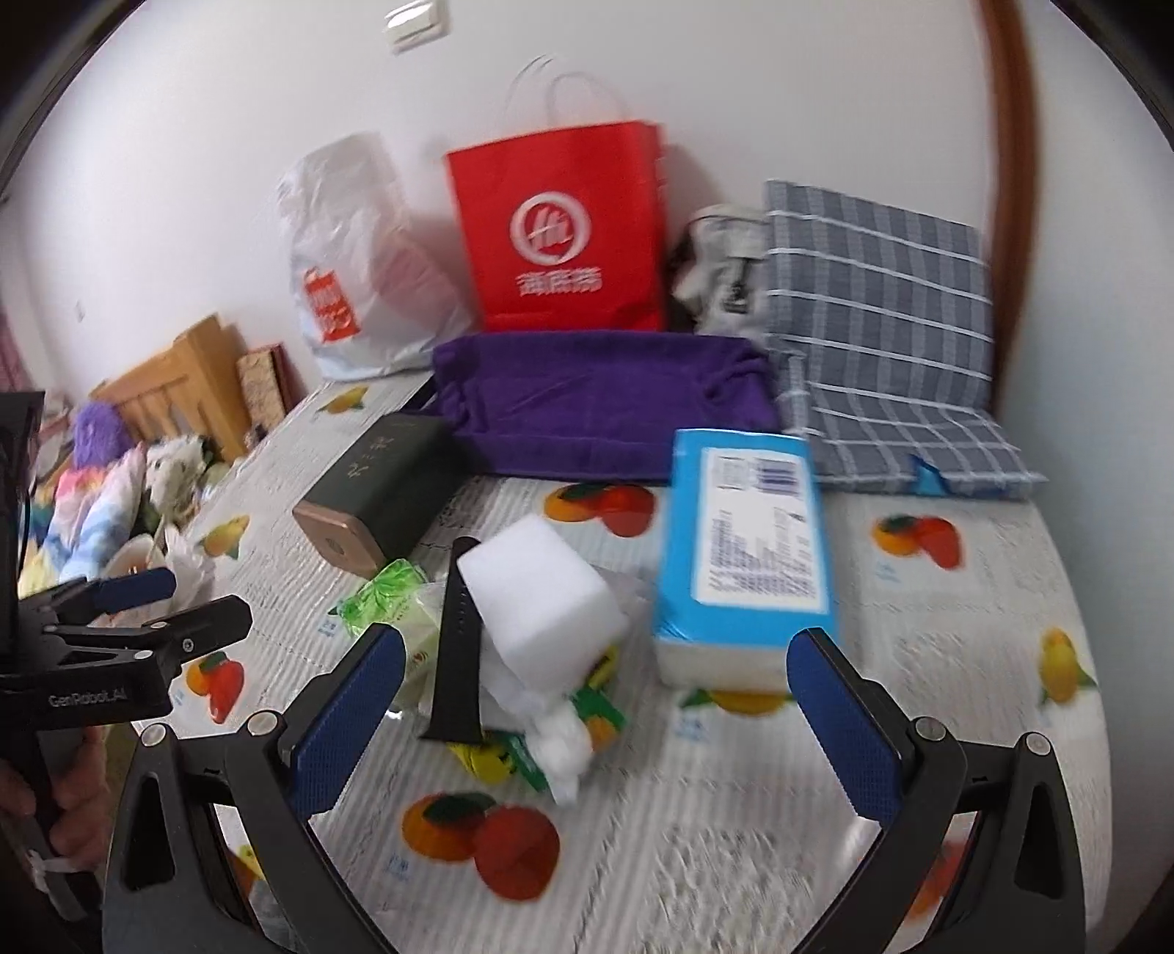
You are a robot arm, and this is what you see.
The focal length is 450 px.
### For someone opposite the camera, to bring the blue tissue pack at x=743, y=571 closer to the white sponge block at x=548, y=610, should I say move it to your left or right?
right

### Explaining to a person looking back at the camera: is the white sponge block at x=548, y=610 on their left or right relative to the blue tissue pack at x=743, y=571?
right

